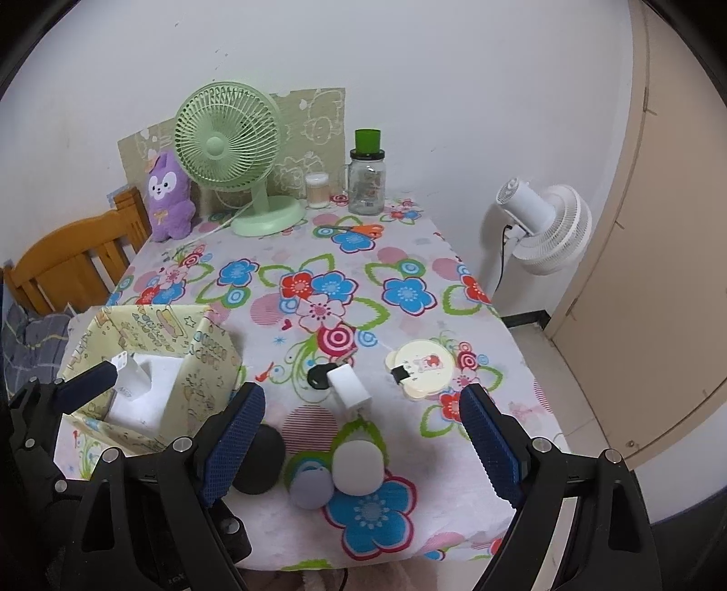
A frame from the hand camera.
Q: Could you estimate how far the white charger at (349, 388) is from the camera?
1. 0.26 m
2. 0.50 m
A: 1
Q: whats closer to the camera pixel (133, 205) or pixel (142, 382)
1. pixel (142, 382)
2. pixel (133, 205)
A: 1
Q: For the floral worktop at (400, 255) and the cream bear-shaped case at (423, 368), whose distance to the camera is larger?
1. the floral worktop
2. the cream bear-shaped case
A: 1
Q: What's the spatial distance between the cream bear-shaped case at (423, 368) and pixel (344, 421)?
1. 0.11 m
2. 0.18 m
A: 1
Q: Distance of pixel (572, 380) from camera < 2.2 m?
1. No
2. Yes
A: 2
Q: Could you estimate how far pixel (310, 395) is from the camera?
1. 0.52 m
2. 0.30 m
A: 2
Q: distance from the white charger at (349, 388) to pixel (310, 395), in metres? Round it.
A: 0.06 m.
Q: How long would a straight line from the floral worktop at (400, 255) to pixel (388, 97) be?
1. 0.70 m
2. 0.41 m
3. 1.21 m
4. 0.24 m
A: 2
